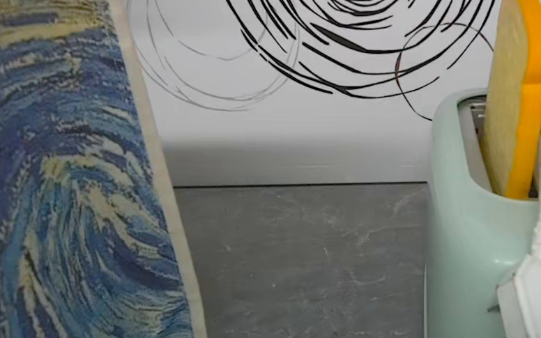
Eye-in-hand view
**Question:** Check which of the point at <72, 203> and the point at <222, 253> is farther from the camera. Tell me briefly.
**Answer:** The point at <222, 253> is the farther one.

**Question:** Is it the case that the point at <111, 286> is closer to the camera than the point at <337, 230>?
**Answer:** Yes.

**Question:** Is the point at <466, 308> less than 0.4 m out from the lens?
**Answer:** Yes.

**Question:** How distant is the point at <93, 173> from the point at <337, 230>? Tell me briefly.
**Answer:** Somewhere around 0.303 m.

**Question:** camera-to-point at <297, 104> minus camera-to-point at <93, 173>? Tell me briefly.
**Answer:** The point at <297, 104> is 0.344 m farther back.

